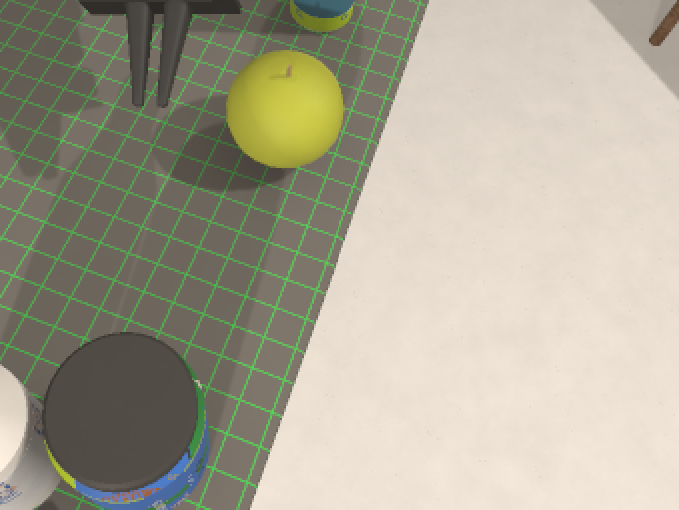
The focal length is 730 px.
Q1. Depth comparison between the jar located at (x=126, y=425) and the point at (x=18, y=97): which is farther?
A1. the point at (x=18, y=97)

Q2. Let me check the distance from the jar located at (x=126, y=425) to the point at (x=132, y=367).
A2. 2.7 centimeters

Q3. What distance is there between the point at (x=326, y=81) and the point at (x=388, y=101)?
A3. 9.7 centimeters

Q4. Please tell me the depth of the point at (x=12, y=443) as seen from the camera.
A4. 33.9 centimeters

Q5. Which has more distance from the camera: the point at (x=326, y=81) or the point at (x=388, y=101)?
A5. the point at (x=388, y=101)

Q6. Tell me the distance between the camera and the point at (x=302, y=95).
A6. 47.3 centimeters

